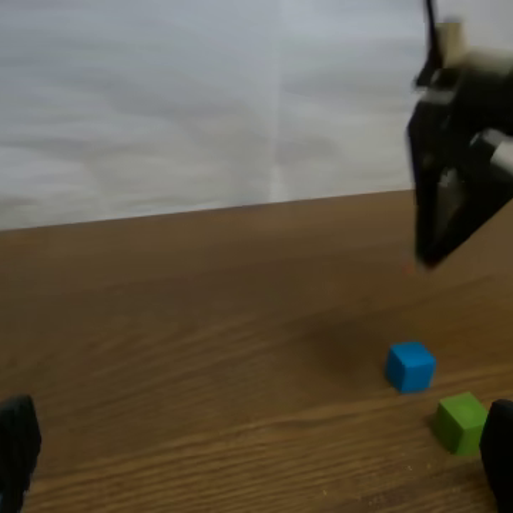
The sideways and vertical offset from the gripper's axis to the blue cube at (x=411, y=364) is 10.4 cm to the right and 15.3 cm down.
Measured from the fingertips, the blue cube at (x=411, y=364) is 28.1 cm away.
